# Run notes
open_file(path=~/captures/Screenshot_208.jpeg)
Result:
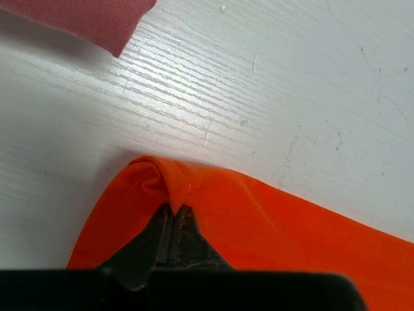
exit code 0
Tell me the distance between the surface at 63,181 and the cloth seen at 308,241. 0.16 m
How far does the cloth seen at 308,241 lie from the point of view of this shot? 0.22 m
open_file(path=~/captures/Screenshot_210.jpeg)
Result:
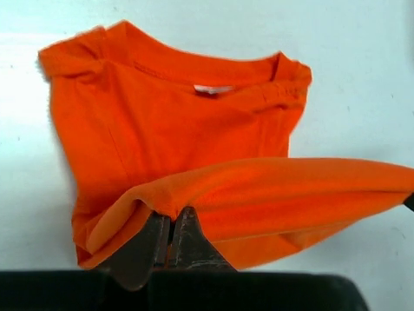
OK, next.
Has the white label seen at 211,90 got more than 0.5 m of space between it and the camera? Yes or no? No
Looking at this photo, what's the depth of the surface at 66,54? 0.27 m
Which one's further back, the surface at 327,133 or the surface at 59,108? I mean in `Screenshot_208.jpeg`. The surface at 327,133
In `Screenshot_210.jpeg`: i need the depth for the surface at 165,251 0.09 m
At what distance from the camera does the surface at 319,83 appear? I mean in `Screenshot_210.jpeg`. 0.40 m
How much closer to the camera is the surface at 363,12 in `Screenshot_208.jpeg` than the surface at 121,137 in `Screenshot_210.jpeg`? 0.08 m
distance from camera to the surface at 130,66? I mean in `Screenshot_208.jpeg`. 0.17 m
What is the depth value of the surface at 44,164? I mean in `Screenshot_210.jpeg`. 0.27 m
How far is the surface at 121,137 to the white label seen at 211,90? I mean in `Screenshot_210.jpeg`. 0.10 m
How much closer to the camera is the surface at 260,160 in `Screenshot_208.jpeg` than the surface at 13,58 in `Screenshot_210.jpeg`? 0.05 m
